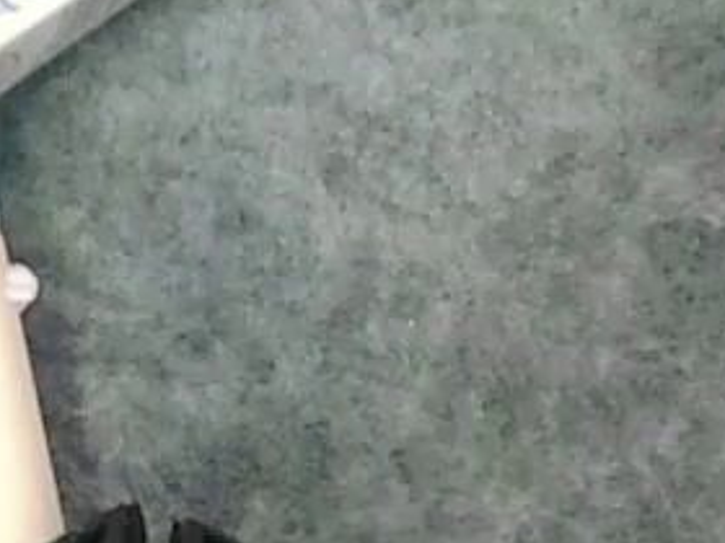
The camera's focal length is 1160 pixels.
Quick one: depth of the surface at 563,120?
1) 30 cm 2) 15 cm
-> 2
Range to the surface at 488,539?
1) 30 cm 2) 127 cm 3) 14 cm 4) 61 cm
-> 3
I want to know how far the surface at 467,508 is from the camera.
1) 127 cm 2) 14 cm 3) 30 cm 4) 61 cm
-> 2
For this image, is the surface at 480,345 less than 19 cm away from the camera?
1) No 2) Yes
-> 2
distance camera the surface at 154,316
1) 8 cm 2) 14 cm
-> 2
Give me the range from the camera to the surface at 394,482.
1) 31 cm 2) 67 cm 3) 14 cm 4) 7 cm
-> 3
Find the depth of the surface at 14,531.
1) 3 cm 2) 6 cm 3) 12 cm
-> 3
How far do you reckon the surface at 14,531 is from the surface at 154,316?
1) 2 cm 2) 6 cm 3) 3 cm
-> 3
